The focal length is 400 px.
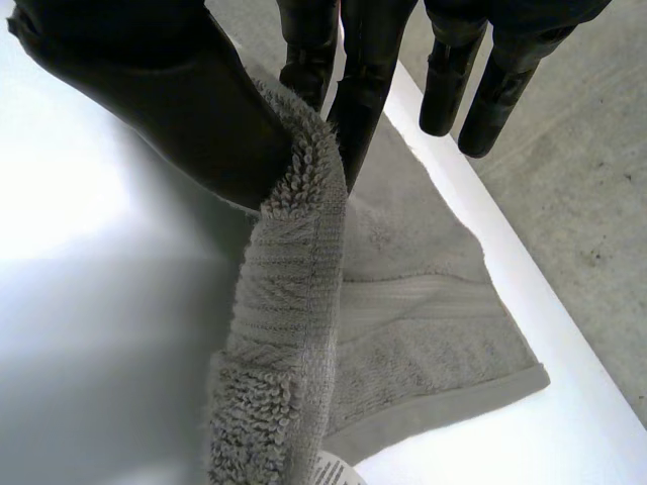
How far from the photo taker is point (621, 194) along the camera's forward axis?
0.564 m

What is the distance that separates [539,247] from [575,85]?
0.255 metres

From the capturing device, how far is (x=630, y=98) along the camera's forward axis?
22.09 inches

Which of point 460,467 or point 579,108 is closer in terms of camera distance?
point 460,467

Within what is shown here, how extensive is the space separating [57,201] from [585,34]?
73.3cm

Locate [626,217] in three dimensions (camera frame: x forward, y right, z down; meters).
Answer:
(0.559, 0.434, -0.030)

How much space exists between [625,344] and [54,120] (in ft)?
2.297

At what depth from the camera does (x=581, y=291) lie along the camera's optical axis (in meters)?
0.592

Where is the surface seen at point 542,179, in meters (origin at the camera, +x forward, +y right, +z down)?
(0.635, 0.357, -0.096)

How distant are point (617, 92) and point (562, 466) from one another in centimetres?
51.8

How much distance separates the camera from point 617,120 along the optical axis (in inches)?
22.46

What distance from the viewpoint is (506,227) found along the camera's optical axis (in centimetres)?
64.1

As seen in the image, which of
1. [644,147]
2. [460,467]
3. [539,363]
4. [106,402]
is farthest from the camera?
[644,147]

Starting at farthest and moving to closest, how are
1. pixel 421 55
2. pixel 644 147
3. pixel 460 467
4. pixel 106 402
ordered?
pixel 421 55 → pixel 644 147 → pixel 460 467 → pixel 106 402

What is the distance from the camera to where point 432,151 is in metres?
0.606

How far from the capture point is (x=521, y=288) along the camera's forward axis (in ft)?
1.712

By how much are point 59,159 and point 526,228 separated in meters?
0.651

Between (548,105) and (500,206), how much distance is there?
0.175m

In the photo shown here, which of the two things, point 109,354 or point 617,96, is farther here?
point 617,96

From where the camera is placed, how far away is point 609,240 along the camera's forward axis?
0.572 m

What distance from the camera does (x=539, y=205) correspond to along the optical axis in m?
0.637

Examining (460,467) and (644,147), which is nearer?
(460,467)

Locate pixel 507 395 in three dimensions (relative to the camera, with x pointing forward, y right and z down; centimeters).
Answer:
(32.9, 15.6, 13.0)
